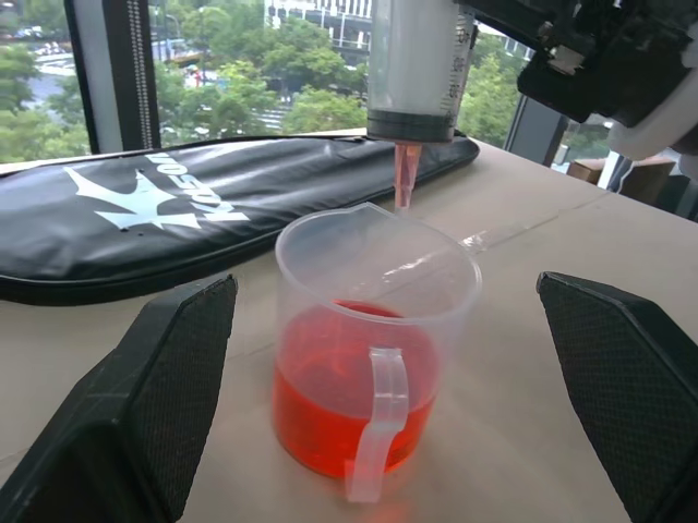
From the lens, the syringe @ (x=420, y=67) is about 20.9 centimeters away.
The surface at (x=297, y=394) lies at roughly 19.0 centimeters from the camera.
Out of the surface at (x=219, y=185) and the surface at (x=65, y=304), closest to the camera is the surface at (x=65, y=304).
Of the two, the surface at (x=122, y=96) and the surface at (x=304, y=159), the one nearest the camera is the surface at (x=304, y=159).
